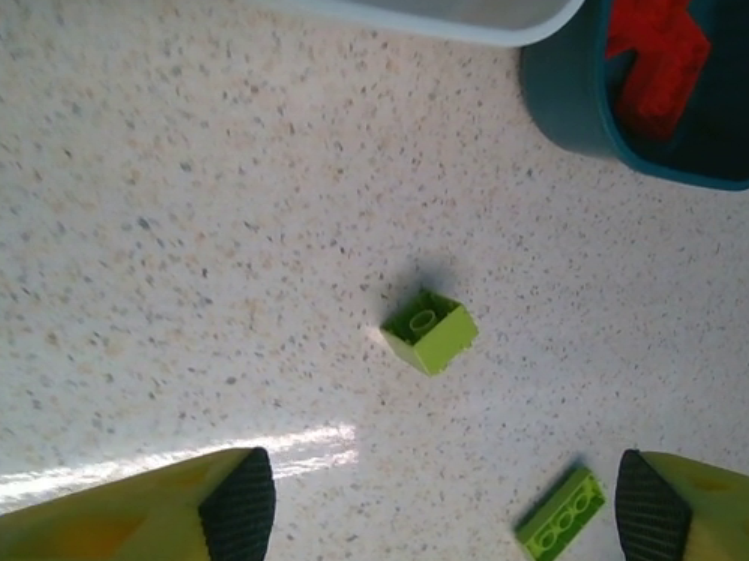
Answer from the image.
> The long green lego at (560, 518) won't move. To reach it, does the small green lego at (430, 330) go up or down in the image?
Down.
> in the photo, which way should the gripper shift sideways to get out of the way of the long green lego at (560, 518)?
Left.
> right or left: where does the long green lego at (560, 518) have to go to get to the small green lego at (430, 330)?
Left.
